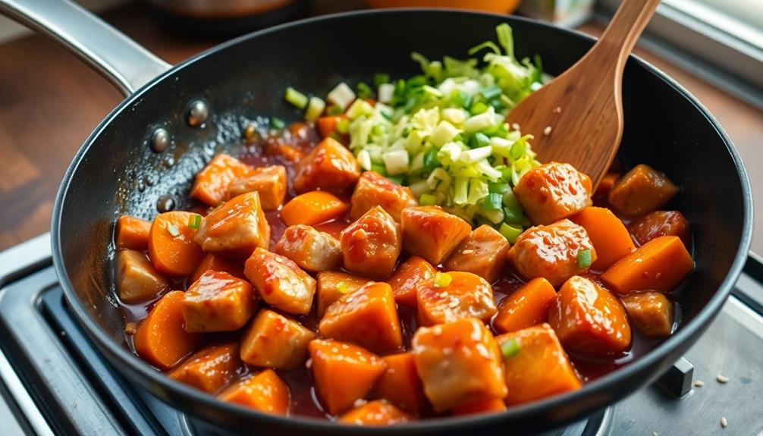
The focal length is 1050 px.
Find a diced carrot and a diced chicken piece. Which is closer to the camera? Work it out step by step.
Diced carrot: at (651, 267), depth ≈ 44.9 cm
Diced chicken piece: at (459, 364), depth ≈ 37.5 cm
Compare the depths: 37.5 < 44.9
Closer to the camera: diced chicken piece
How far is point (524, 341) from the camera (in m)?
0.398
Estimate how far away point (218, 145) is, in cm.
55.5
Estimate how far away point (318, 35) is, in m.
0.569
